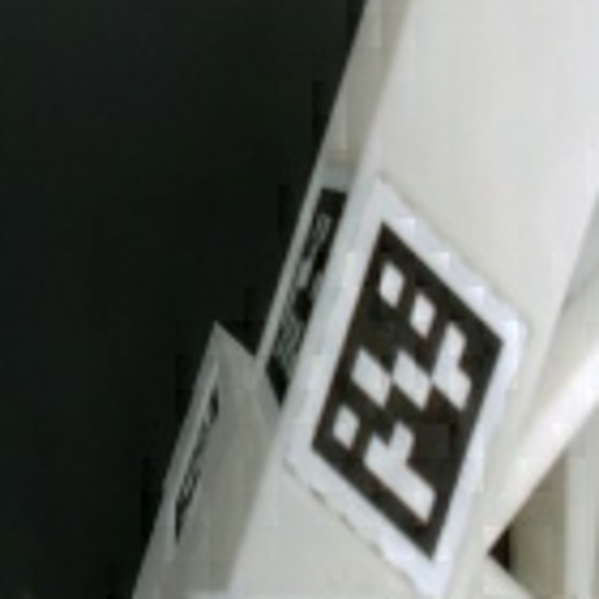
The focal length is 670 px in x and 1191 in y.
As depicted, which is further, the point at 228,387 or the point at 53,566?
the point at 53,566

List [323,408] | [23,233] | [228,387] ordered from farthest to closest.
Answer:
[23,233] > [228,387] > [323,408]

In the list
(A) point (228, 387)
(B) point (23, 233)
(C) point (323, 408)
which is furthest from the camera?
(B) point (23, 233)

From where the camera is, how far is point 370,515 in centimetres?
9.4

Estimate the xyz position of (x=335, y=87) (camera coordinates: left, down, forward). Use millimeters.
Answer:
(-10, -33, 191)

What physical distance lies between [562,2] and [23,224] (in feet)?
0.456

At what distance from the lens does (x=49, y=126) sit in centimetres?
17.9

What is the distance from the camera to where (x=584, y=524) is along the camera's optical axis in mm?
182

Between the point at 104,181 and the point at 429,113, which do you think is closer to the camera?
the point at 429,113

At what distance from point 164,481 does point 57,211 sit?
52 millimetres

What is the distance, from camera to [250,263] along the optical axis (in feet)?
0.625

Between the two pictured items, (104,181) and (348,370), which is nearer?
(348,370)

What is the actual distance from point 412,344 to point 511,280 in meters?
0.015

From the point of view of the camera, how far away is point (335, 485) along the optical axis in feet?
0.304

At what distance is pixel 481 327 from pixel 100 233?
0.391ft

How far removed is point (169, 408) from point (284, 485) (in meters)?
0.104

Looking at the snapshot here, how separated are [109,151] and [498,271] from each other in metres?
0.119

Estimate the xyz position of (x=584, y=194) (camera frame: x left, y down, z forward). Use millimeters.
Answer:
(-40, -8, 98)

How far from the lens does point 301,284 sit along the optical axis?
0.105 metres

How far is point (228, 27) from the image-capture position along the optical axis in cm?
18.5

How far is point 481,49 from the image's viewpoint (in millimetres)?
94

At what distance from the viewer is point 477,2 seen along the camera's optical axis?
0.094 meters

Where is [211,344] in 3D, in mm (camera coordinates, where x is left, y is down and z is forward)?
(24, 7, 183)
